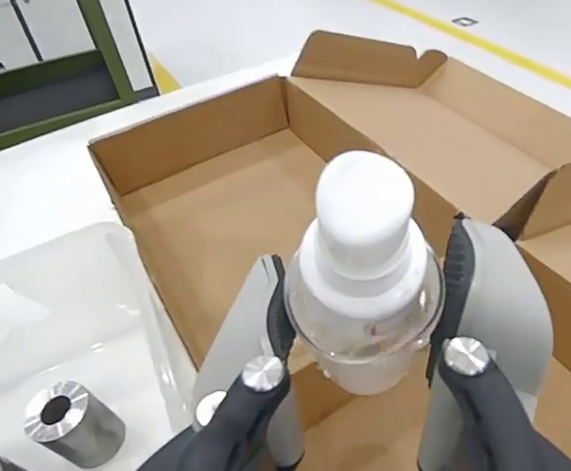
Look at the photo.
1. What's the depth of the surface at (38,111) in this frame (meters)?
~1.106 meters.
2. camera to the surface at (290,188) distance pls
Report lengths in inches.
~18.5 inches.
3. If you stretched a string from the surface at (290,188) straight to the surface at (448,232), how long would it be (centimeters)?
~18.5 centimeters.
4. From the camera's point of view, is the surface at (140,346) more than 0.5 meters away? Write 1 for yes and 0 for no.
0
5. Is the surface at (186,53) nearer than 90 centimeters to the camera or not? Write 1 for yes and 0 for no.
0
